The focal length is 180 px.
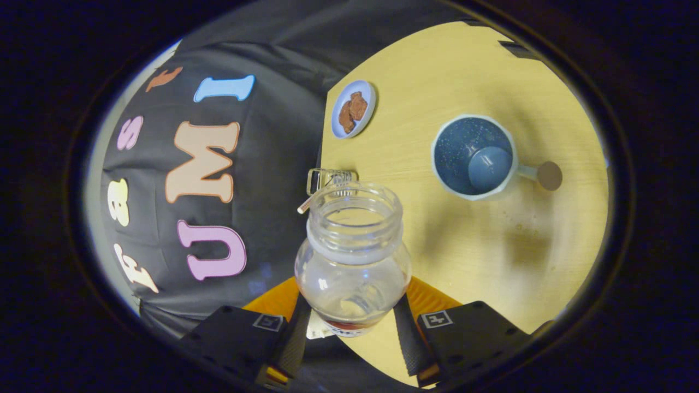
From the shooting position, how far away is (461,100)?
8.03 inches

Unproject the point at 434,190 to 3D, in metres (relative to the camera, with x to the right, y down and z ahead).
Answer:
(0.131, -0.025, 0.269)

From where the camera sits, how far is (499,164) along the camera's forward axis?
156mm

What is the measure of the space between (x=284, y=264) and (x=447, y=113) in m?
0.822

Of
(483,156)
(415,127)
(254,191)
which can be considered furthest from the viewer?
(254,191)

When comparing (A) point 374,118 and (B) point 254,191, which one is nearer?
(A) point 374,118

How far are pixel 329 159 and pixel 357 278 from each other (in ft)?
1.819

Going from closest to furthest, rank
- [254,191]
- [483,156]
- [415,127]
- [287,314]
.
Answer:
[287,314], [483,156], [415,127], [254,191]

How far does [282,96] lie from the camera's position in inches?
24.39

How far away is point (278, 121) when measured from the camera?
0.637m

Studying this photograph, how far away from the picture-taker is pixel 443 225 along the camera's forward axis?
0.826 ft

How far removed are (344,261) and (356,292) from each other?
0.025 metres

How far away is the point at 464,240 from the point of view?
217mm

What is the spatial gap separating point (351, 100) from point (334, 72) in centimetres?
53.5

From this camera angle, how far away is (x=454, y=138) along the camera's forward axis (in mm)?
157

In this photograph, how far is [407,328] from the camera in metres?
0.070

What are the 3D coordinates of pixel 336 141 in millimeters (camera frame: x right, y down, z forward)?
(-57, -234, 557)

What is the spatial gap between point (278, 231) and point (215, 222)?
276 millimetres

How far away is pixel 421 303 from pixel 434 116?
31.2 centimetres

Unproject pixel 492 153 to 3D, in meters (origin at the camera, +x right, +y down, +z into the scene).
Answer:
(0.170, -0.070, 0.162)

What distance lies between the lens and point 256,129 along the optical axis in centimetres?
59.7

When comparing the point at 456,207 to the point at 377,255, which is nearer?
the point at 377,255

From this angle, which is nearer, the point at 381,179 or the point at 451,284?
the point at 451,284
